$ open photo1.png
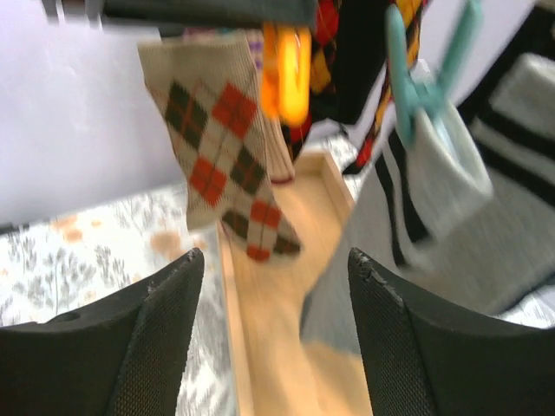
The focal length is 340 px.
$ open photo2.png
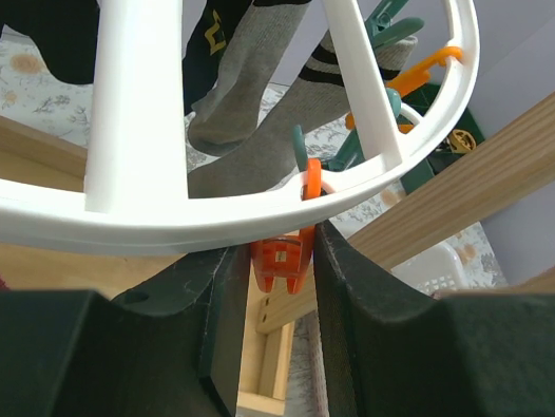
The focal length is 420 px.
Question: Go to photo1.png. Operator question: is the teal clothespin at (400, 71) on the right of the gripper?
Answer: Yes

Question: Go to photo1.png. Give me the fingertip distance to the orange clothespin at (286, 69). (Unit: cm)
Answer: About 7.8 cm from the orange clothespin at (286, 69).

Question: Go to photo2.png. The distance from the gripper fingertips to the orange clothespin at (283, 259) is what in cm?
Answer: Looks like 1.7 cm.

